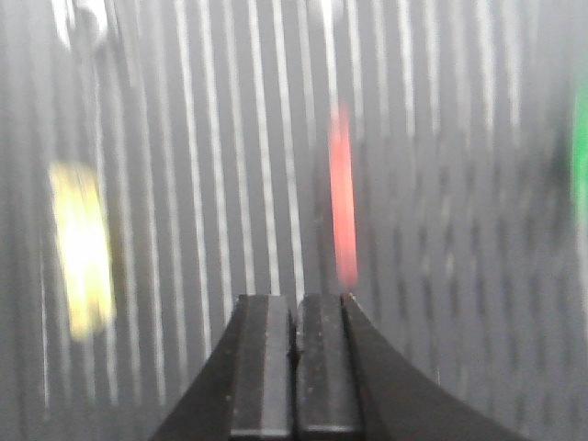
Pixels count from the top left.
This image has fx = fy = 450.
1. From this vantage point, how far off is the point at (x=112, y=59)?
Approximately 0.316 m
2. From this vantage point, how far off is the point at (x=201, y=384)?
Approximately 0.080 m
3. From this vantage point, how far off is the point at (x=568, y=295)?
Approximately 0.286 m
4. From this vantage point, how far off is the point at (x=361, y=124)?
Approximately 0.300 m
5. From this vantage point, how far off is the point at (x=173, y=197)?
Approximately 0.310 m
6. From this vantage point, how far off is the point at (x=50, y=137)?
Approximately 0.319 m
